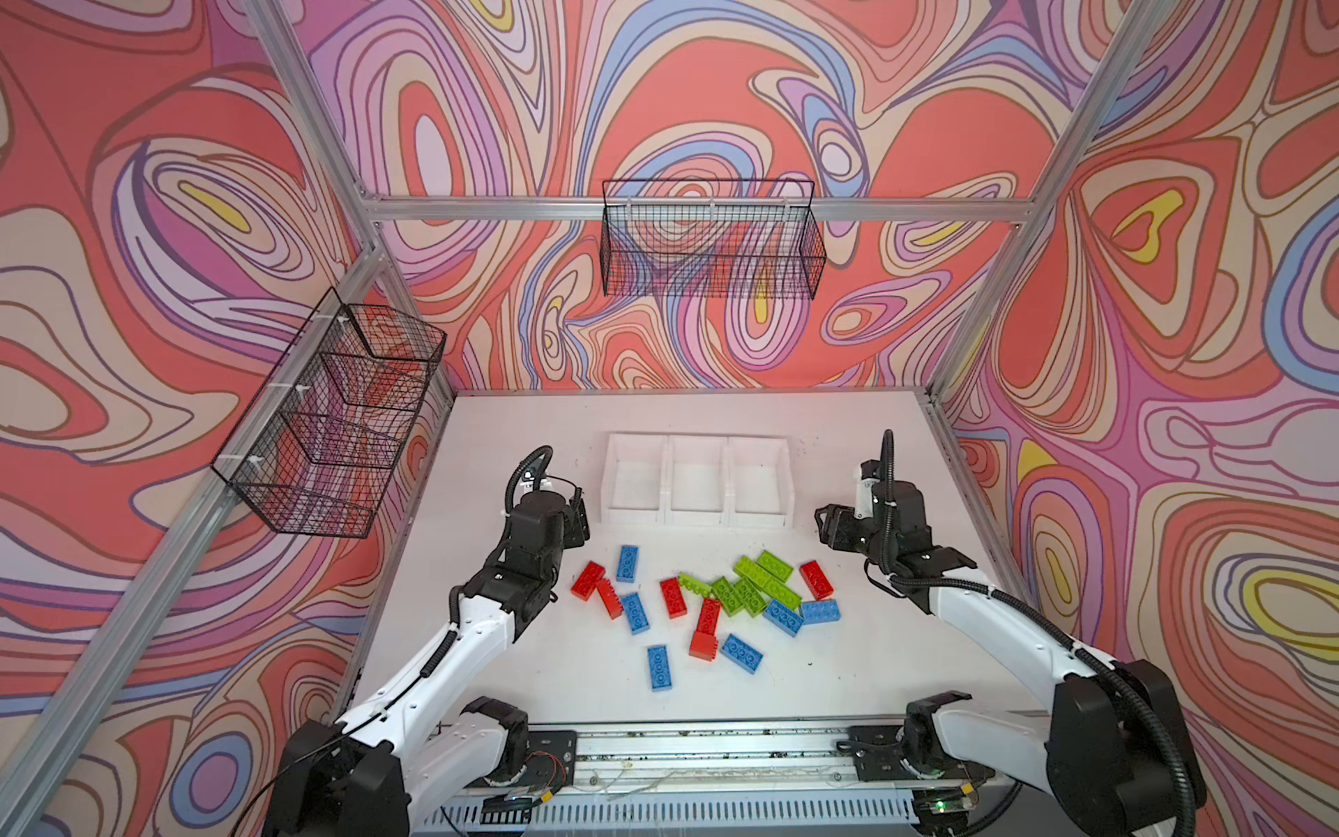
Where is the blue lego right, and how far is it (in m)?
(825, 609), 0.877 m
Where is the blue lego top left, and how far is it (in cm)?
(628, 557), 94.3 cm
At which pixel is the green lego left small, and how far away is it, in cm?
(702, 589), 89.6 cm
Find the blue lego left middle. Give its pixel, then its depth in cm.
(638, 619), 86.1 cm
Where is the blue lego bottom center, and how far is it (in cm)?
(734, 647), 83.5 cm
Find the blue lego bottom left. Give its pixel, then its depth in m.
(660, 664), 0.818 m
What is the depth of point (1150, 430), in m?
0.716
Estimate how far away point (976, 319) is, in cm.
111.2
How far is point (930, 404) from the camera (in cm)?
126.2
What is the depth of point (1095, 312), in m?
0.812
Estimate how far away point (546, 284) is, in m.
1.070
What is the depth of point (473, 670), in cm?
52.5
